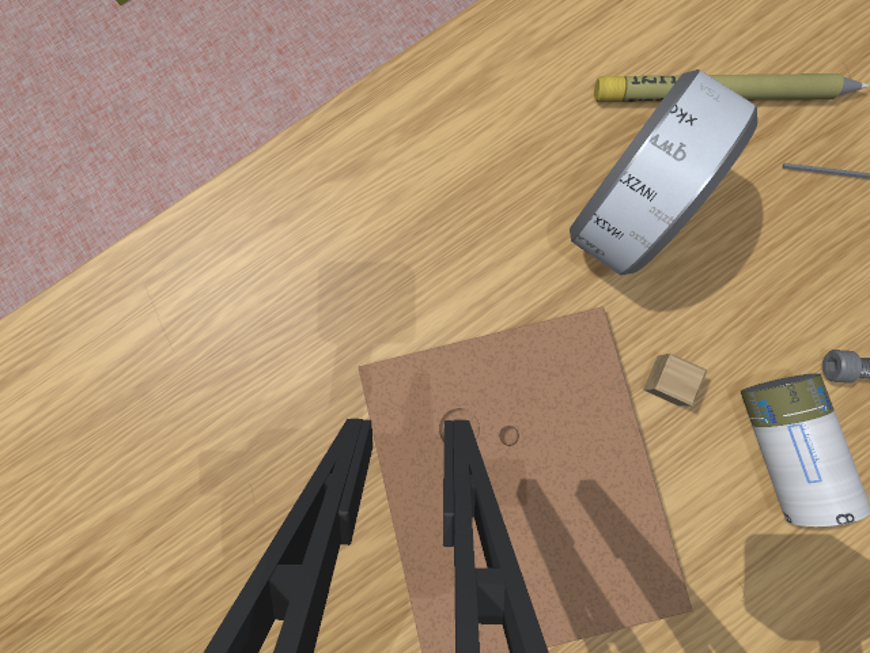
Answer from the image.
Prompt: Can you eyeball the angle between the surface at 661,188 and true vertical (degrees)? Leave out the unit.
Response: 58

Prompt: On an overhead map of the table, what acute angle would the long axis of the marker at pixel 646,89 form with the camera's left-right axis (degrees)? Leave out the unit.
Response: 0

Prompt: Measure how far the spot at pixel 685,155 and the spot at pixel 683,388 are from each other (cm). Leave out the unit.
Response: 10.7

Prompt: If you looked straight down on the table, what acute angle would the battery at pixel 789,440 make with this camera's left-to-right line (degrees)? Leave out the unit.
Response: 75

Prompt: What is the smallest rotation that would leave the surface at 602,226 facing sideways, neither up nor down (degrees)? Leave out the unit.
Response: 23

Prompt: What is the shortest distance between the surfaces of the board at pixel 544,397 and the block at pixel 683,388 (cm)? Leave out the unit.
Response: 0.9

